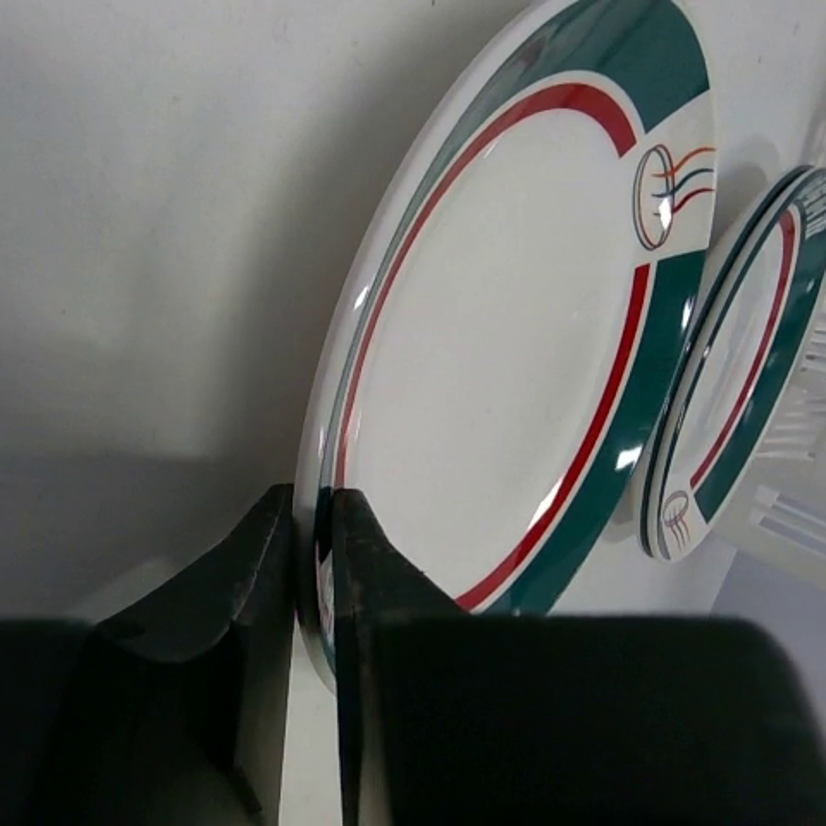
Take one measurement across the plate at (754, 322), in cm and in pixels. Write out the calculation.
Physical size ~ 19.2 cm
Edge pixels: (676, 558), (799, 171)
Size in pixels = sqrt((799 - 676)**2 + (558 - 171)**2) = 406 px
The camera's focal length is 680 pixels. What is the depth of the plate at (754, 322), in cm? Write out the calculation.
Depth = focal length * physical size / size in pixels = 680 * 19.2 / 406 = 32.2 cm
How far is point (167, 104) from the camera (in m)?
0.102
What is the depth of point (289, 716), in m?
0.186
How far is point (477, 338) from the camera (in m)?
0.181
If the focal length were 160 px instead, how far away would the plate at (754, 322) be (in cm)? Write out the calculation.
Depth = focal length * physical size / size in pixels = 160 * 19.2 / 406 = 7.6 cm
